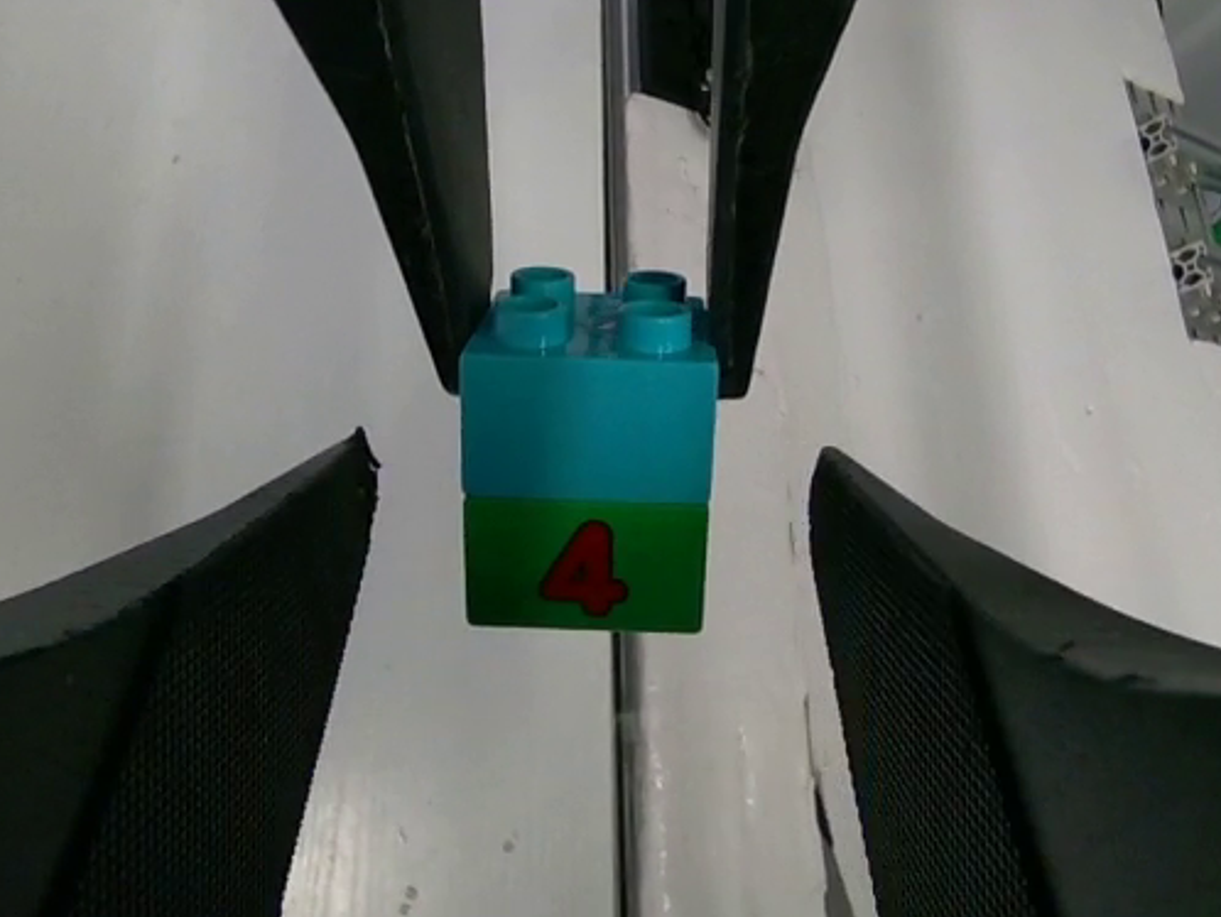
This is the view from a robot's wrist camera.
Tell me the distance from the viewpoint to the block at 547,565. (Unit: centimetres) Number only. 12.4
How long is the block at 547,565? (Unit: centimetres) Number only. 3.1
